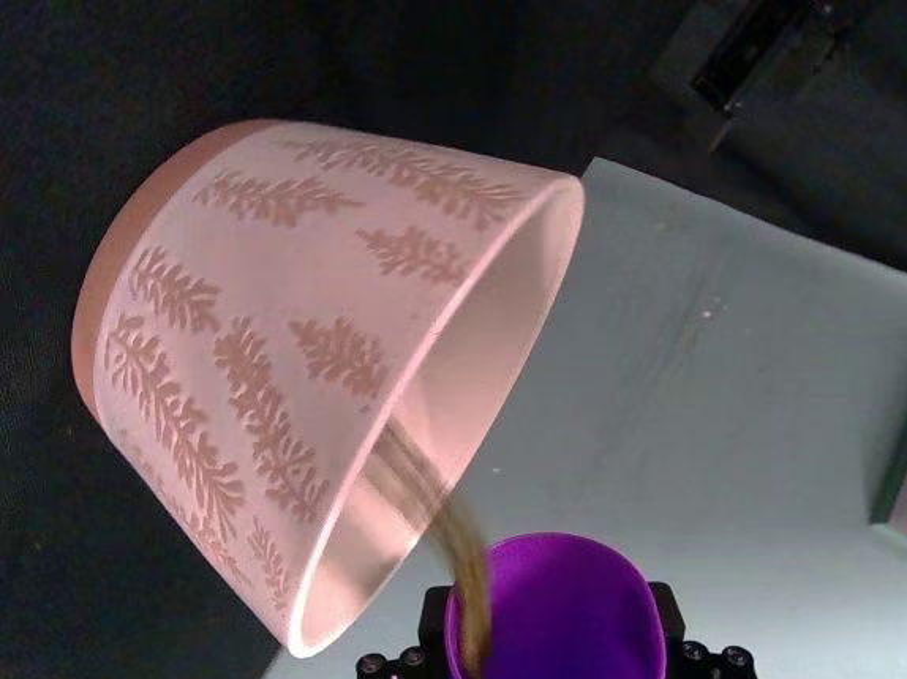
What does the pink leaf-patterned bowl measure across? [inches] 3.6
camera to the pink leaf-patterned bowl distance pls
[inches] 4.2
